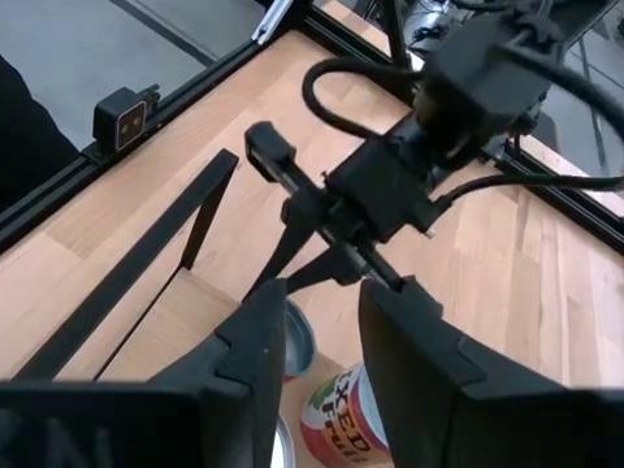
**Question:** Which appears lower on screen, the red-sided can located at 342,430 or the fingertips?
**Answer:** the red-sided can located at 342,430

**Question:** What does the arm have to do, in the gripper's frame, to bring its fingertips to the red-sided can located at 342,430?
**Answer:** right: 2.7cm, down: 14.9cm, forward: 10.4cm

